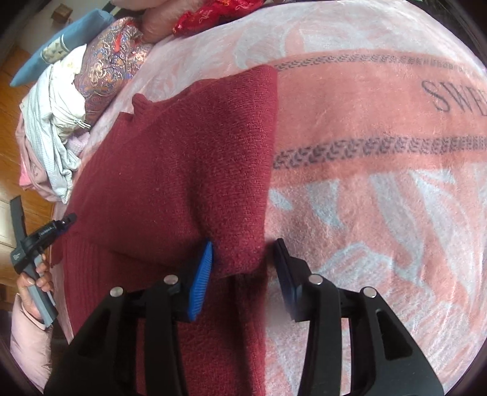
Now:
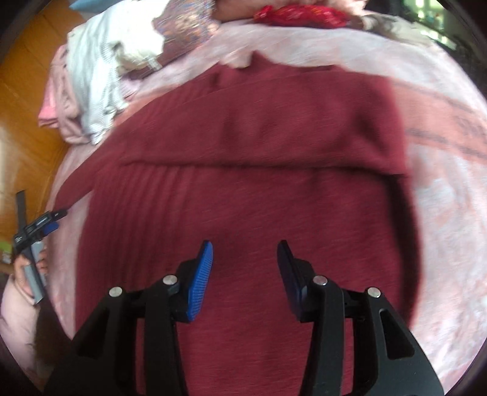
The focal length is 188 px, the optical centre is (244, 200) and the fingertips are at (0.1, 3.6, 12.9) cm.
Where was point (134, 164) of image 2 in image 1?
[78, 235]
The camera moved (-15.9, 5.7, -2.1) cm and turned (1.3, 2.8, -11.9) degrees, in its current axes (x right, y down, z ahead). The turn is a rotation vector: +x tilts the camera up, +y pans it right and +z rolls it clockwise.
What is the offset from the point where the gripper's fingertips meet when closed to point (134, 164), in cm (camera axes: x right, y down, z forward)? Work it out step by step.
Same point in image 1: (78, 235)
Lens distortion: too large to triangulate
Depth by eye ≈ 24.1 cm
Right of the camera ≈ -16.4 cm
Down from the camera ≈ -5.3 cm
Offset = (right, down, depth) − fingertips = (-16.4, -5.3, 24.1) − (0.1, 3.6, 12.9) = (-16.5, -8.9, 11.2) cm
Between the fingers? no
